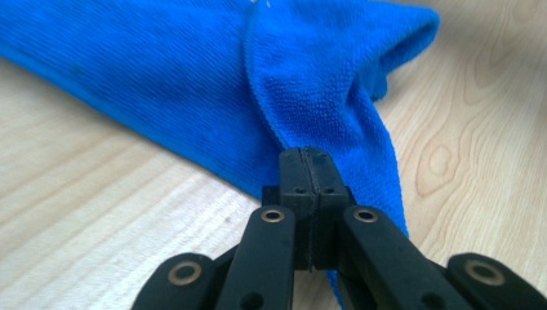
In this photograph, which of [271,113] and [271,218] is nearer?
[271,218]

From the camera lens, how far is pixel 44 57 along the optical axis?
0.381 ft

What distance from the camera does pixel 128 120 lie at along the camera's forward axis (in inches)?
5.00

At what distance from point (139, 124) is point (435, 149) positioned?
0.17m

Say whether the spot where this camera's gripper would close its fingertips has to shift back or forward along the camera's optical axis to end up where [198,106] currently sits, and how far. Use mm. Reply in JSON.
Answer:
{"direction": "forward", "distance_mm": 20}

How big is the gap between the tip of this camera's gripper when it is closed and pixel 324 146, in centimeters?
1.8

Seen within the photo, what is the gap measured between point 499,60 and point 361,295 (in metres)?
0.28

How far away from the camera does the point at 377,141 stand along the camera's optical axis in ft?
0.40

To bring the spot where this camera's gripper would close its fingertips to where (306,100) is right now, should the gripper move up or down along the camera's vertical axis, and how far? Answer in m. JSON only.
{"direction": "up", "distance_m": 0.032}

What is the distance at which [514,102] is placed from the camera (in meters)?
0.21

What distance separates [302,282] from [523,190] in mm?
155

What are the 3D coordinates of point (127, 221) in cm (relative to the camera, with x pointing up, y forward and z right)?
(-2.6, 11.1, -5.8)

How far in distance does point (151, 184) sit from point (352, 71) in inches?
4.05

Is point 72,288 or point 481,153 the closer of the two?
point 72,288

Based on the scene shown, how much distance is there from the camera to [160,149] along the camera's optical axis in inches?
5.09

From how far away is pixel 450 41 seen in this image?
0.790 ft

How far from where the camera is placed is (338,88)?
0.419 ft

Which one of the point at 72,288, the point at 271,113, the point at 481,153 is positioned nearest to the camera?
the point at 72,288

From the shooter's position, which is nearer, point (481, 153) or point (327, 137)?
point (327, 137)

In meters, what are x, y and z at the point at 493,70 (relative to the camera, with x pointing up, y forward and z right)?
(0.071, 0.233, 0.184)

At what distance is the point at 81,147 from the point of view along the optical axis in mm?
121

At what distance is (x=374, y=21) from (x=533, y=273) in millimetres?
152

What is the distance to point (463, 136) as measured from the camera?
0.18 metres

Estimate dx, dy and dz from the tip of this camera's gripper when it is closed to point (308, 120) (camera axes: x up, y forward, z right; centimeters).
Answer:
(2.2, 0.3, 0.5)

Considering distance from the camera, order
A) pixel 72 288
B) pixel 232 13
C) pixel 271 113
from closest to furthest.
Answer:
pixel 72 288 < pixel 271 113 < pixel 232 13

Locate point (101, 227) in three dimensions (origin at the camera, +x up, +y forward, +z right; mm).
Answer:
(-28, 107, -67)

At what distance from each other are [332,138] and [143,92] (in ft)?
0.28
